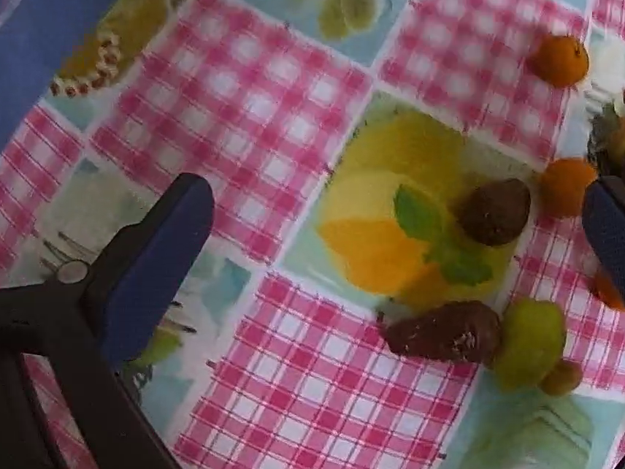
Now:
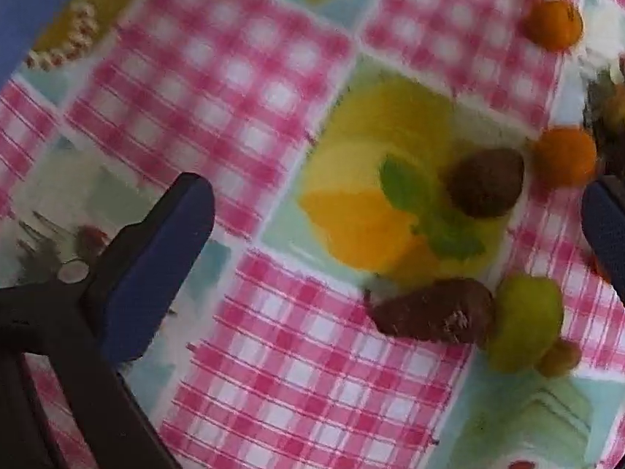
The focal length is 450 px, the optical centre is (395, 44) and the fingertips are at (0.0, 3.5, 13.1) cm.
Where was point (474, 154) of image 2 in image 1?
[484, 186]
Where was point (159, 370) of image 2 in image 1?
[178, 385]
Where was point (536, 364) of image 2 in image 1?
[539, 383]
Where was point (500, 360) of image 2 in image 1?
[505, 379]
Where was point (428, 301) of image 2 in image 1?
[438, 322]
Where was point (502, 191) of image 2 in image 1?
[509, 222]
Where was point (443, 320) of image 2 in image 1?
[452, 340]
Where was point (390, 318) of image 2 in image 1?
[402, 337]
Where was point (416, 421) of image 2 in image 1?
[424, 436]
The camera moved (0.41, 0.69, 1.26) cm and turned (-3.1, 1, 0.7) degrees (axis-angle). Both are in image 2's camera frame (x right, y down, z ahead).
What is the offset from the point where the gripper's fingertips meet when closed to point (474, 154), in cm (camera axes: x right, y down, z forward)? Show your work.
Same point in image 1: (484, 186)
Lens distortion: small
Corrected for the turn = (484, 186) rotated by (3.1, -1, -0.7) degrees = (476, 158)
Parallax in y = 158 - 154 = 4 px, too small to triangulate
Depth by eye ≈ 21.3 cm
Right of the camera ≈ 3.9 cm
Down from the camera ≈ 5.4 cm
From the fingertips = (right, down, depth) - fingertips = (3.9, 5.4, 21.3) - (0.0, 3.5, 13.1) = (3.9, 1.9, 8.2) cm
Would the fingertips close on that exact spot? no
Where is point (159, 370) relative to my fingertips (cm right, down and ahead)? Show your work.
Same point in image 1: (178, 385)
Lens distortion: too large to triangulate
Depth by eye ≈ 14.7 cm
Right of the camera ≈ -11.0 cm
Down from the camera ≈ 15.2 cm
From the fingertips = (right, down, depth) - fingertips = (-11.0, 15.2, 14.7) - (0.0, 3.5, 13.1) = (-11.0, 11.7, 1.6) cm
Would the fingertips close on that exact spot? no
